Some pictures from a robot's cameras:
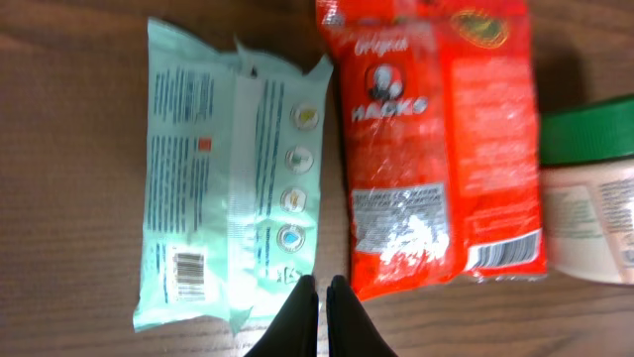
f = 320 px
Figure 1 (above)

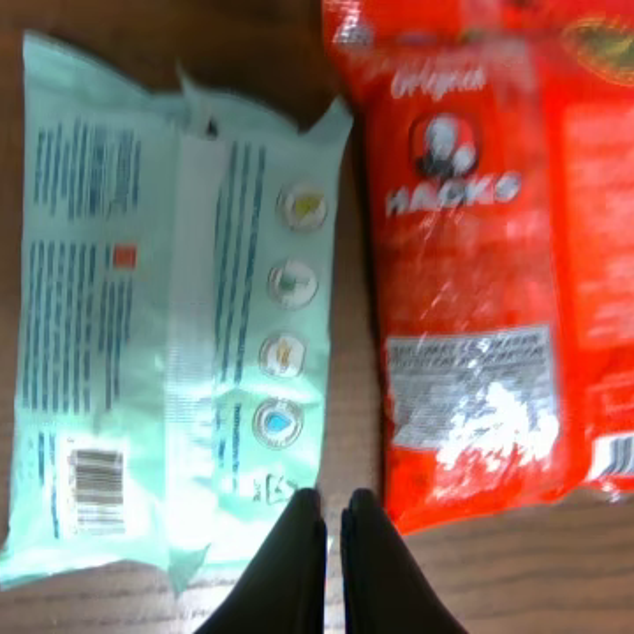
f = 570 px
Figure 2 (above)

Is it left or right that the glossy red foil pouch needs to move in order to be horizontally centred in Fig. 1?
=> left
